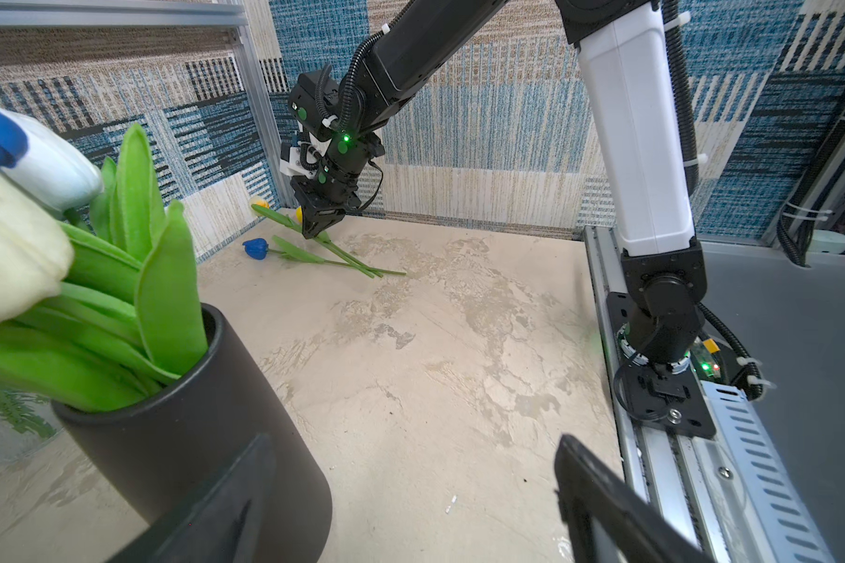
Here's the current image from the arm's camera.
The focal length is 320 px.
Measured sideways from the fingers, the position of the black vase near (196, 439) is 98 mm to the left.
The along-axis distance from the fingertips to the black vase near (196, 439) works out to 39 mm.
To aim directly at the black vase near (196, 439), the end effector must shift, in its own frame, down.
